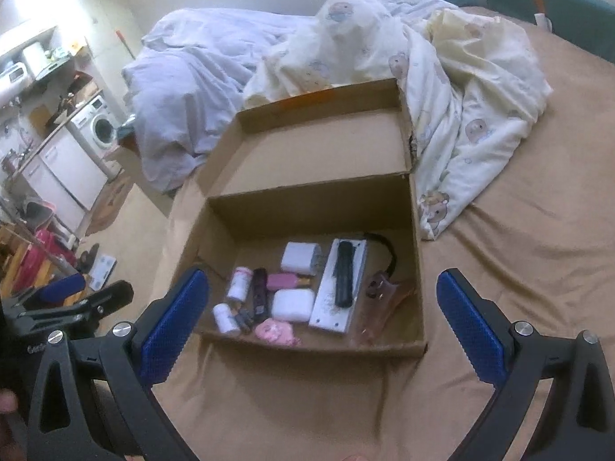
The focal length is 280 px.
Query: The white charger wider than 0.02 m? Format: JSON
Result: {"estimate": true}
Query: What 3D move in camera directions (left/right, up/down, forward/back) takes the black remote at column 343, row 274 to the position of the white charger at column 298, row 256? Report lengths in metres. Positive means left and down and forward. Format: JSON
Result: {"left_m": 0.057, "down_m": -0.011, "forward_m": 0.046}
